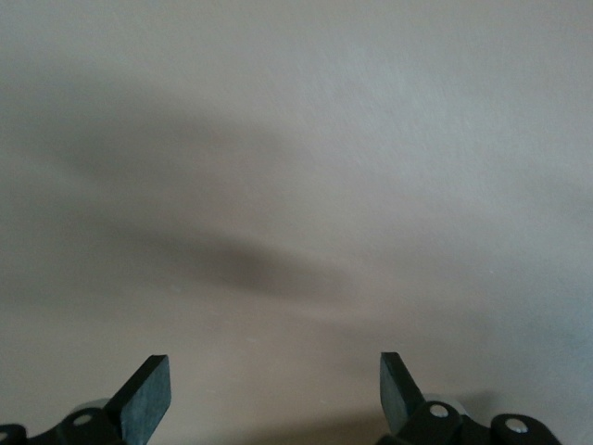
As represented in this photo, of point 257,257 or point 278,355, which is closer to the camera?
point 257,257

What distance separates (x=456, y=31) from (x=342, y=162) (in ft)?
0.327

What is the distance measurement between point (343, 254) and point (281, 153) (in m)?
0.079

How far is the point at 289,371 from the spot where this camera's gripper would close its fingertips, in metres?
0.114

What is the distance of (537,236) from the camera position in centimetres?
25.2

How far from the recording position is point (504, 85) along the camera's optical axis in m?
0.219

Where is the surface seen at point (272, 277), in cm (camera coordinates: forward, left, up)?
(24.4, 1.8, -3.5)

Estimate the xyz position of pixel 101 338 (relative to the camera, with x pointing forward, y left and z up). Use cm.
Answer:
(24.7, 13.7, -7.8)

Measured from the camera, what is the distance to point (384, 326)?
0.264 m

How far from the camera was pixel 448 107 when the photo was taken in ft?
0.723

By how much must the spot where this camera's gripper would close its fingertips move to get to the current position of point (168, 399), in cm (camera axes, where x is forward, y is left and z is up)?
(-1.5, 4.5, -1.0)

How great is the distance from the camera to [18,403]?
0.257 metres

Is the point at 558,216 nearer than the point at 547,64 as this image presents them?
No

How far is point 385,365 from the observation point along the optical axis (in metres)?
0.138

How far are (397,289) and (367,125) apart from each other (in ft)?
0.380

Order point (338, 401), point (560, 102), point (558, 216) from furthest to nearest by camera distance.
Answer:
1. point (338, 401)
2. point (558, 216)
3. point (560, 102)

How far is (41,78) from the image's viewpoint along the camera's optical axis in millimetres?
197

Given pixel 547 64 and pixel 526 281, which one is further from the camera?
pixel 526 281

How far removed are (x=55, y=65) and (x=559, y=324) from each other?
383 millimetres

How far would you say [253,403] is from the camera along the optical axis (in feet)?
0.901

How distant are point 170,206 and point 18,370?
164mm

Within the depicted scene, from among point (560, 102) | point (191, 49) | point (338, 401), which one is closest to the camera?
point (191, 49)

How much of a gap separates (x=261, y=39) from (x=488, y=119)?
14.7 cm

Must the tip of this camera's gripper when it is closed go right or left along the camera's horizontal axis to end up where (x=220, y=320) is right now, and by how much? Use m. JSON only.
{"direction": "left", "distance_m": 0.045}

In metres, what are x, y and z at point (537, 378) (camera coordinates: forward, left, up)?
(0.290, -0.195, -0.124)

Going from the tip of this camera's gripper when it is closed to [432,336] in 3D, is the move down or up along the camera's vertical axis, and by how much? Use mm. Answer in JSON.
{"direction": "down", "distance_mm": 20}

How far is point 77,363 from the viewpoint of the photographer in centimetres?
25.1
